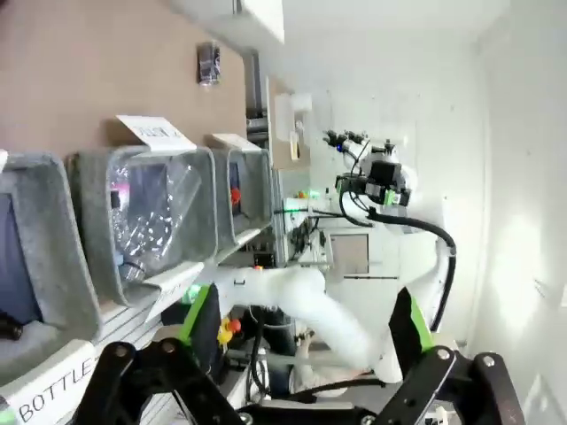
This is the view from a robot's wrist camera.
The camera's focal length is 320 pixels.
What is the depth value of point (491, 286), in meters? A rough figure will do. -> 2.91 m.
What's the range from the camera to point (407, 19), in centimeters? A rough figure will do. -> 259 cm.
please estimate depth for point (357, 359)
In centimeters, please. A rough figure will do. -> 80 cm.
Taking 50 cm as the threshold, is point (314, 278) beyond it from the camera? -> Yes.
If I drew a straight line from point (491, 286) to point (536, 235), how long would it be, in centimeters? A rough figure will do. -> 107 cm.
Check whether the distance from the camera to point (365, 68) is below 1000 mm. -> No.
